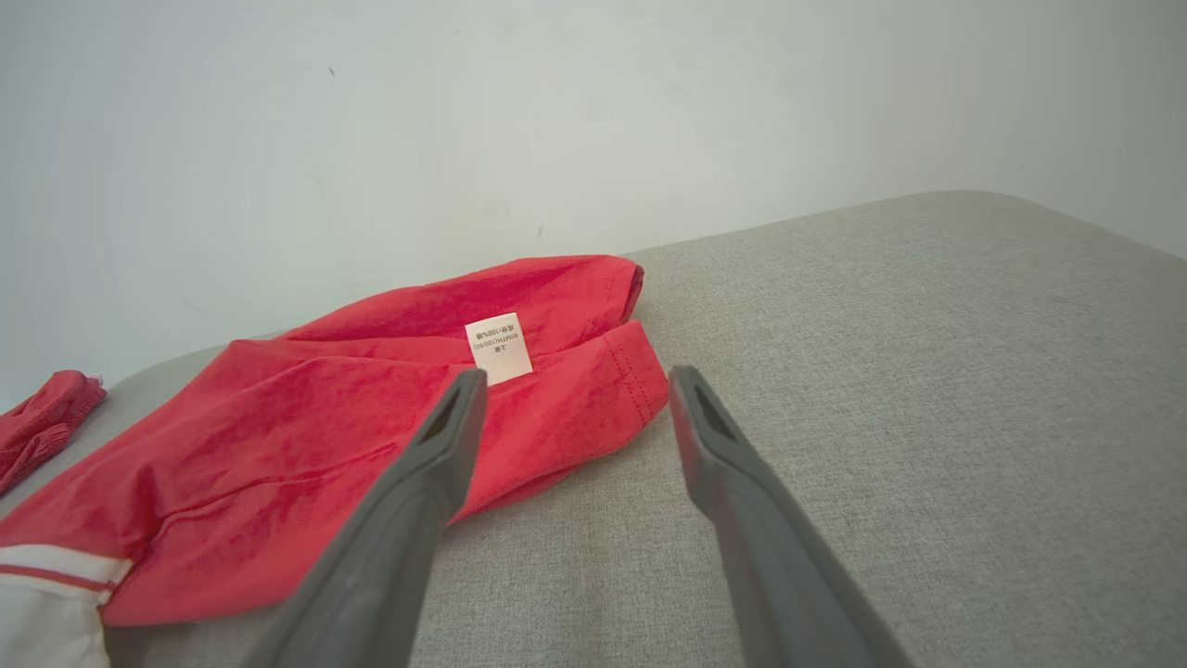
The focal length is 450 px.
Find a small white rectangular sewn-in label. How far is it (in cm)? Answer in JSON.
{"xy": [492, 335], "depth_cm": 24.0}
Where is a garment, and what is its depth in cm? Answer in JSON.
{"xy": [204, 507], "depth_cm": 21.0}
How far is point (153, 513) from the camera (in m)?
0.203
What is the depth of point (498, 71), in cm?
53.0
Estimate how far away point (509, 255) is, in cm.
64.9
